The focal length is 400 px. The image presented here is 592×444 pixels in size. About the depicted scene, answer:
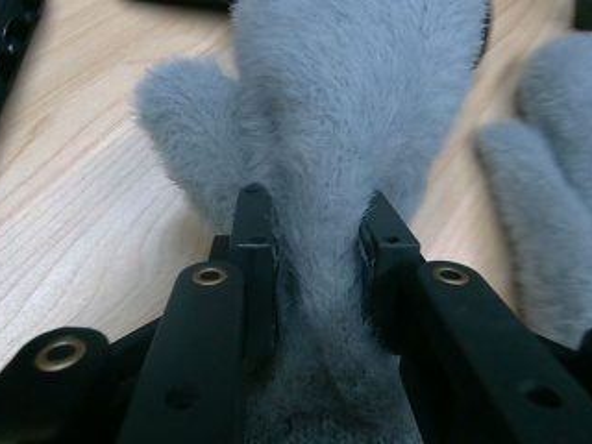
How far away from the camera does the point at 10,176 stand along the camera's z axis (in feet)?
0.511

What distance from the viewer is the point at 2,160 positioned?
0.517 ft

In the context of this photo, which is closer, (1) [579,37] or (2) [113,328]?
(2) [113,328]

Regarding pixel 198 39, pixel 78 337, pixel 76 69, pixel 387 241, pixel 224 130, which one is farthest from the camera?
pixel 198 39

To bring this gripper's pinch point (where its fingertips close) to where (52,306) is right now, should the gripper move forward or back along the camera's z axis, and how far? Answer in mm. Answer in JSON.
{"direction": "forward", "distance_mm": 31}

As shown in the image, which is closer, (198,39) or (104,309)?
(104,309)

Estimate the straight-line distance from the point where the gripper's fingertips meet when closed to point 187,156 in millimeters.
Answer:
42

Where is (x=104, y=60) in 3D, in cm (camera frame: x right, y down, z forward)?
(-9.0, -7.6, 18.4)

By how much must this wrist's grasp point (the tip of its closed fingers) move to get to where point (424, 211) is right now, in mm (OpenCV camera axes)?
(54, -7, 78)

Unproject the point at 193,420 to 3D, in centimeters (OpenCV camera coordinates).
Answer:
(-1.2, 2.4, 4.7)

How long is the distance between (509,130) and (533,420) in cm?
18.6

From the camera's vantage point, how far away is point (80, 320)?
5.61 inches

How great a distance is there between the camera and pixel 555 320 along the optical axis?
6.36 inches

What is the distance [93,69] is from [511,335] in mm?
195

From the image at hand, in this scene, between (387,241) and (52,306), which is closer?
(387,241)

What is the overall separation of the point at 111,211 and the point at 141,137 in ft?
0.120

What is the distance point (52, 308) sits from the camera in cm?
14.2

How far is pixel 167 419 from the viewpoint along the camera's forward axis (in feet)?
0.154

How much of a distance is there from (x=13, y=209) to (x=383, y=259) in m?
0.146

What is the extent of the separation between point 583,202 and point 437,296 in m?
0.146

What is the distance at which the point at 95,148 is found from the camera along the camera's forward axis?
16.8cm

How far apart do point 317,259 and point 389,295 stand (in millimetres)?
18

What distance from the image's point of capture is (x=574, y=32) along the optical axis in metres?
0.267

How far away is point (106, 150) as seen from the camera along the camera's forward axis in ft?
0.552

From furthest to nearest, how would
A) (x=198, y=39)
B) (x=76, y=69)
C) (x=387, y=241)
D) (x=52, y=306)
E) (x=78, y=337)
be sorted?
(x=198, y=39) > (x=76, y=69) > (x=52, y=306) > (x=387, y=241) > (x=78, y=337)

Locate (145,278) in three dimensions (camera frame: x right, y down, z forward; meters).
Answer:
(-0.058, 0.022, 0.153)

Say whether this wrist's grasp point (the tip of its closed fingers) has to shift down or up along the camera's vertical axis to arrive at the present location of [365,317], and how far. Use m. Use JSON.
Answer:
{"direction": "down", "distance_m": 0.019}
